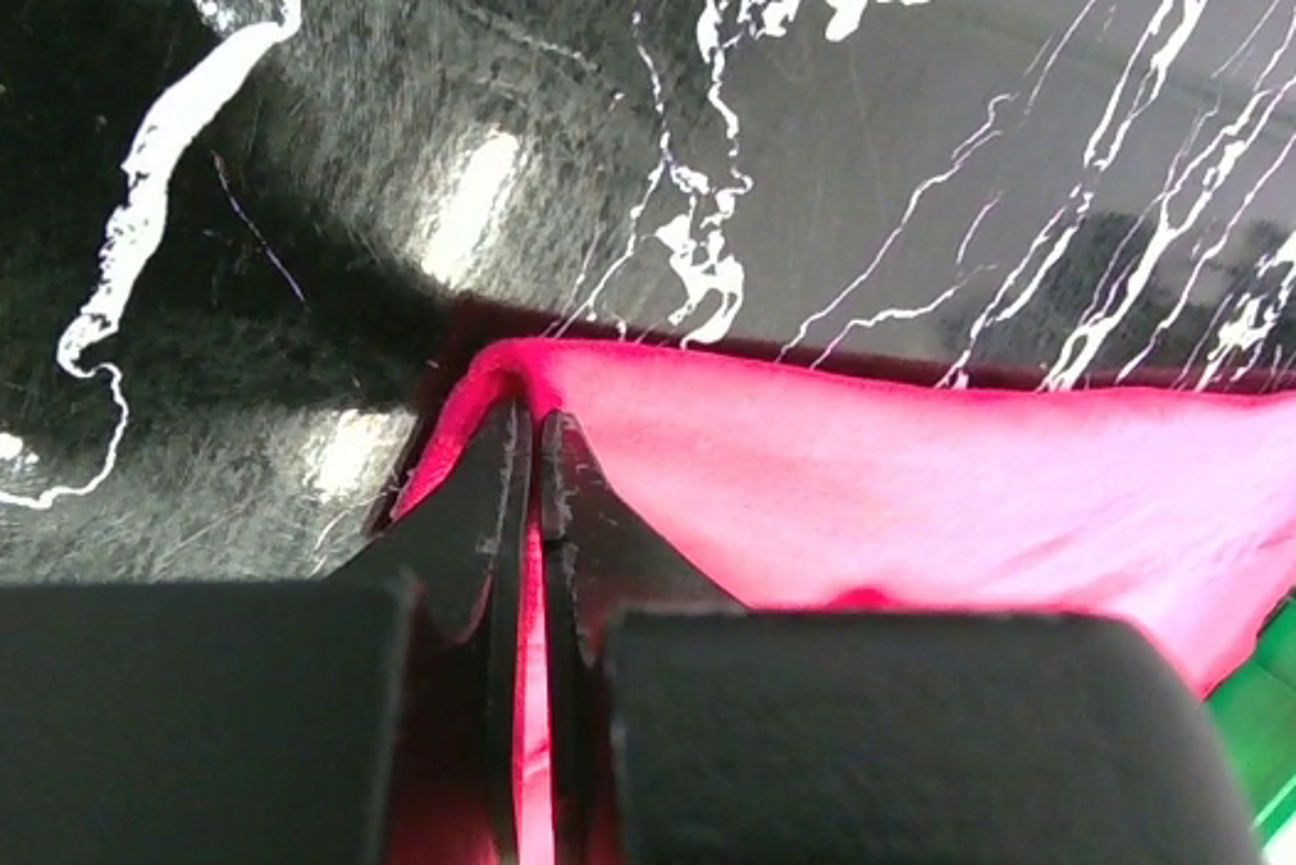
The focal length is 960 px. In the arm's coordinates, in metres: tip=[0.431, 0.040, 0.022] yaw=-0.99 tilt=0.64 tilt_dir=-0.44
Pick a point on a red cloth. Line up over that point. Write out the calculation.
Red cloth: at (1164, 508)
Going straight down, the gripper lands at: (507, 399)
Offset right in the image ≈ 0.277 m
Offset up in the image ≈ -0.153 m
Image right, in the arm's axes = (cos(yaw), sin(yaw)) = (cos(-0.99), sin(-0.99)) = (0.549, -0.836)
Image up, in the arm's axes = (-sin(yaw), cos(yaw)) = (0.836, 0.549)
Move = offset right * image right + offset up * image up = 0.277 * (0.549, -0.836) + (-0.153) * (0.836, 0.549) = (0.024, -0.316) m
Target = tip + move = (0.431, 0.040) + (0.024, -0.316) = (0.455, -0.276) m
Distance to move = sqrt(0.024^2 + (-0.316)^2) = 0.317 m
Lined up already (within 0.02 m)? 0.317 >= 0.02, so no
